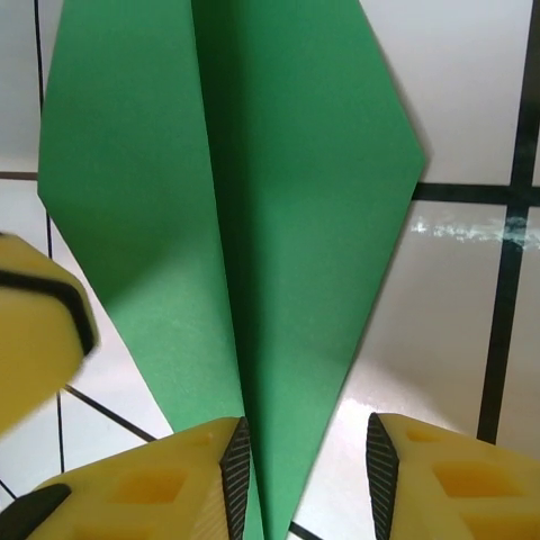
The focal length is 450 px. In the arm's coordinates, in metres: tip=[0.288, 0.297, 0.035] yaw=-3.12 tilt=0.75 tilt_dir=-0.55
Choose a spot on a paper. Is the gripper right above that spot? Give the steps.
Paper: pixel (244, 203)
Where the gripper would land: (367, 403)
Offset right in the image ≈ -0.036 m
Offset up in the image ≈ 0.052 m
Image right, in the arm's axes = (cos(yaw), sin(yaw)) = (cos(-3.12), sin(-3.12)) = (-1.000, -0.022)
Image up, in the arm's axes = (-sin(yaw), cos(yaw)) = (0.022, -1.000)
Move = offset right × image right + offset up × image up = -0.036 × (-1.000, -0.022) + 0.052 × (0.022, -1.000) = (0.037, -0.051) m
New position = tip + move = (0.288, 0.297) + (0.037, -0.051) = (0.325, 0.246) m
Distance to move = √(0.037² + (-0.051)²) = 0.063 m
Lined up (within 0.02 m)? 0.063 ≥ 0.02, so no
